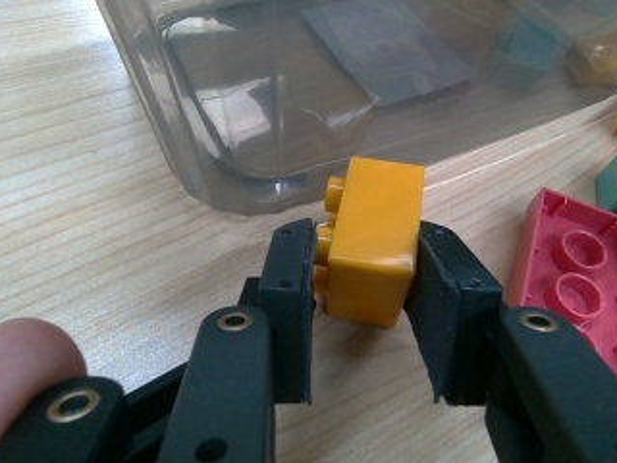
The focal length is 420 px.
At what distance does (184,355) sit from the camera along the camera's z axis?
0.355 ft

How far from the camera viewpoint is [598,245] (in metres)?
0.12

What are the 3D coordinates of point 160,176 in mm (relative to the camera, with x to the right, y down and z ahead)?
(-48, -18, 139)

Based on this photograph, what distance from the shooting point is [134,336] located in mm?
110

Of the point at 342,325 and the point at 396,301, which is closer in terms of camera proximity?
the point at 396,301

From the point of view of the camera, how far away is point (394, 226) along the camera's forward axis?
0.285 feet

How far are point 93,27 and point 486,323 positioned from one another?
19.3 centimetres

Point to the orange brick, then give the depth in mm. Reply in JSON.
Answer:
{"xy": [376, 240], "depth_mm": 85}

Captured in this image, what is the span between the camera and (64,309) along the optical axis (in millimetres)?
113

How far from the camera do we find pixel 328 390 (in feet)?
0.34

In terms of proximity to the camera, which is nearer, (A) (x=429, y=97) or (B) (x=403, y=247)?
(B) (x=403, y=247)

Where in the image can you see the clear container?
(234, 145)

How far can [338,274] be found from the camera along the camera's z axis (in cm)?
8.5

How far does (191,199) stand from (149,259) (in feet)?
0.08

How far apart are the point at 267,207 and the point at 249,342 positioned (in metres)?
0.07

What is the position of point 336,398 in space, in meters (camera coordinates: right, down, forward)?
(0.007, 0.042, 0.104)

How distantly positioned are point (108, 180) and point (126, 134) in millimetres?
21

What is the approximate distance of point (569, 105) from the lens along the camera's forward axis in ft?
0.53

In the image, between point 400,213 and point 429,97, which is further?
point 429,97
